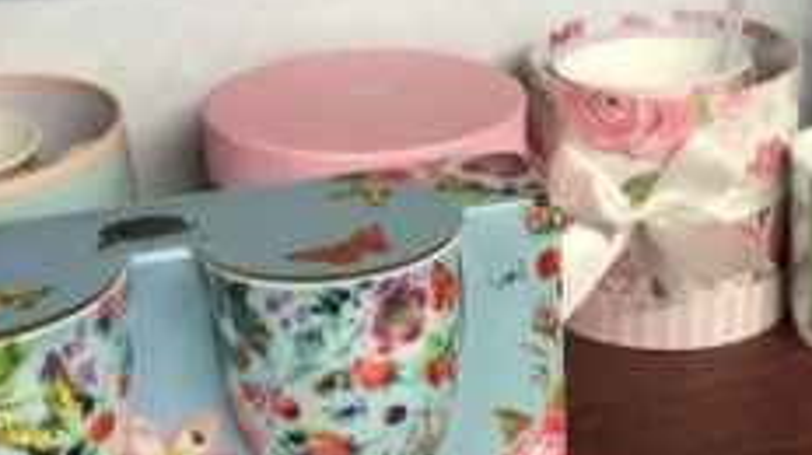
[request] What depth does the camera see the surface at (386, 239) at? Roughly is fine. Don't use digits.
[reply] Seventy-two centimetres
[request] From where this photo was taken, how far away is the pink round box located at (358, 113)? Roughly is fine. Don't use digits.
[reply] Eighty-three centimetres
[request] how far away is the surface at (99, 232) from the pink round box located at (358, 113)
Roughly is fine. Don't use digits.
[reply] Thirteen centimetres
[request] Looking at this photo, what's the depth of the surface at (173, 295)? Roughly is fine. Don't use digits.
[reply] Seventy-two centimetres
[request] How far does the camera sit from the surface at (488, 264)? Roughly is fine. Don't use digits.
[reply] Seventy-five centimetres
[request] What's the distance from my viewpoint to the surface at (99, 232)? Roughly is fine. Don't use digits.
[reply] Seventy-three centimetres
[request] How far does the surface at (386, 239) sit from the surface at (488, 264)? Roughly is fine. Don't use digits.
[reply] Four centimetres
